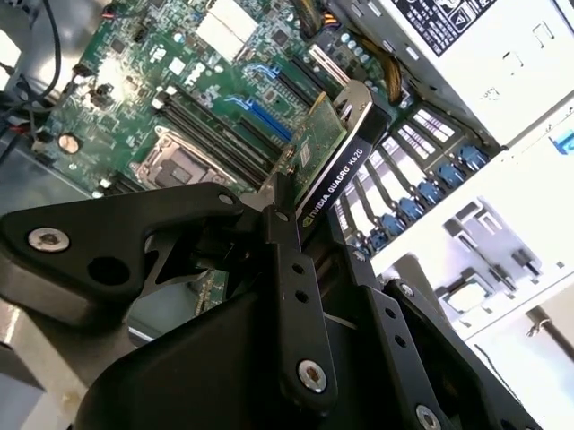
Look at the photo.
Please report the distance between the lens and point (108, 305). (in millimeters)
Roughly 62 mm from the viewpoint.

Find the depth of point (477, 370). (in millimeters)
About 87 mm from the camera.

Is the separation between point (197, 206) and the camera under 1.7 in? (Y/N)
N.

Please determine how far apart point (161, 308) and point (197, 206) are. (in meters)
I'd say 0.313 m.

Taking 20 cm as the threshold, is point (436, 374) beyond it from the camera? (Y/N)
N.

